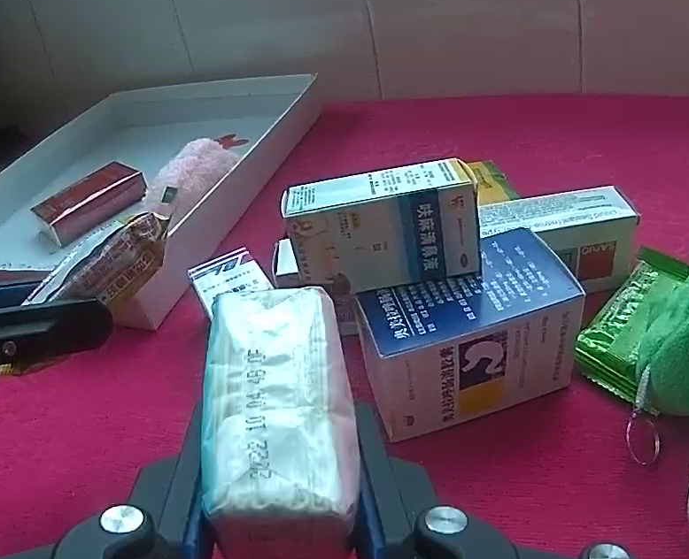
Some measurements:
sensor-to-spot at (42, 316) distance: 15.8 cm
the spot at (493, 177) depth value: 30.9 cm
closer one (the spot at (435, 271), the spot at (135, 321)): the spot at (435, 271)
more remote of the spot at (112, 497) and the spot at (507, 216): the spot at (507, 216)
